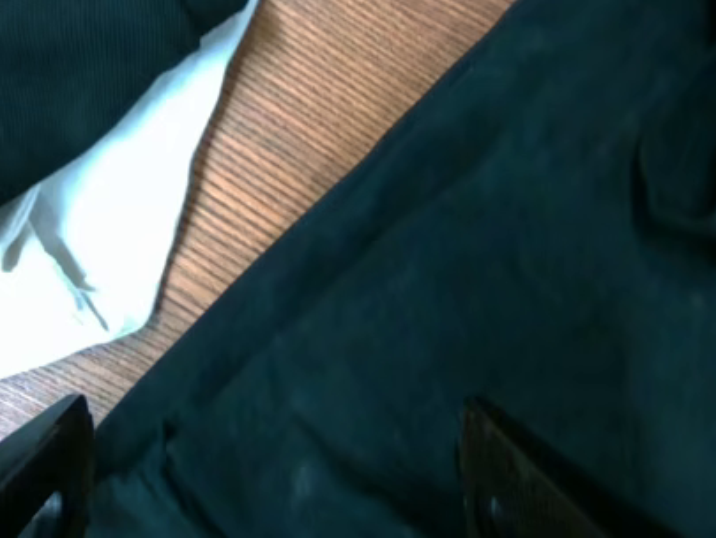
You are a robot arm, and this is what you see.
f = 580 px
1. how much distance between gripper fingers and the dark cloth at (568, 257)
9.8 cm in a straight line.
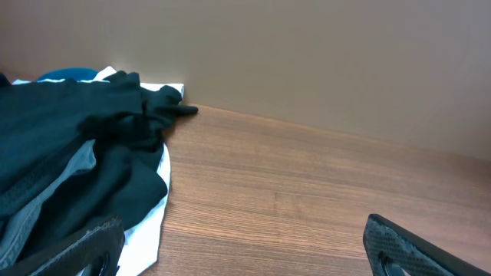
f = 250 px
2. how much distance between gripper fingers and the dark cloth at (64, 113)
30.7 cm in a straight line.
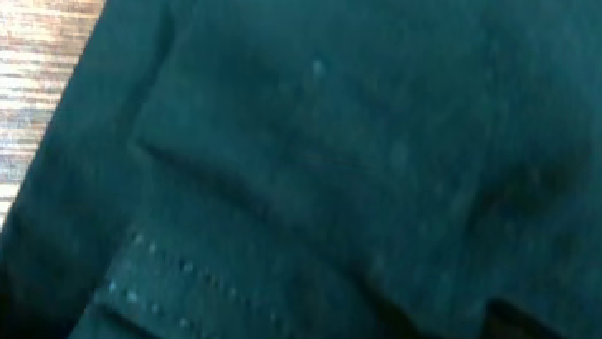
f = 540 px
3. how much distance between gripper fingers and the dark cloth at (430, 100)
5.8 cm in a straight line.
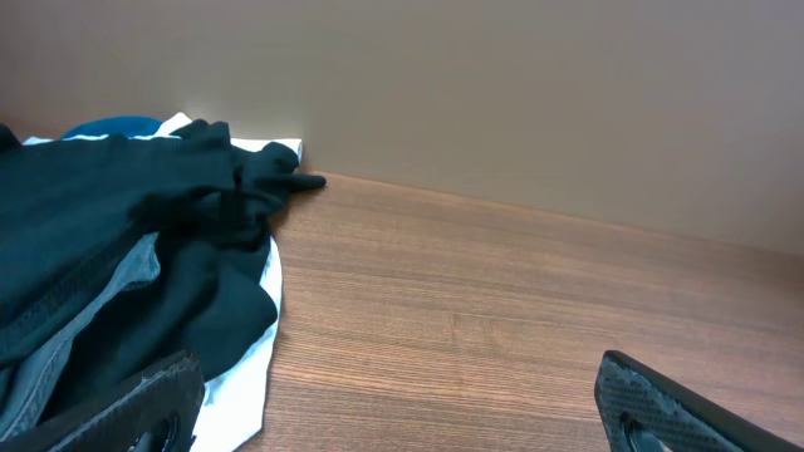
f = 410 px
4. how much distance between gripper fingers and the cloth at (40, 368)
22.2 cm in a straight line.
